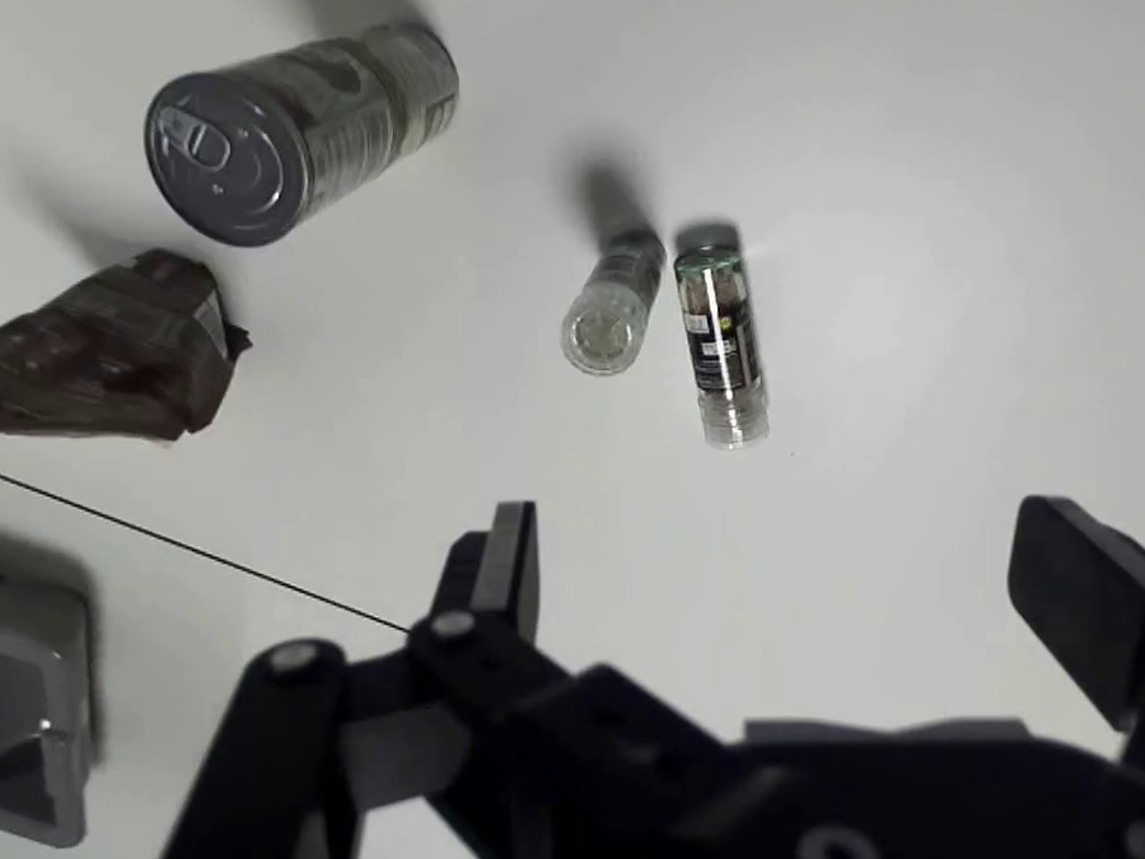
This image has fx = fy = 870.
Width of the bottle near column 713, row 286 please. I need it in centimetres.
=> 4cm
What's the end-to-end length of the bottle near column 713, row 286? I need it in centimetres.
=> 14cm
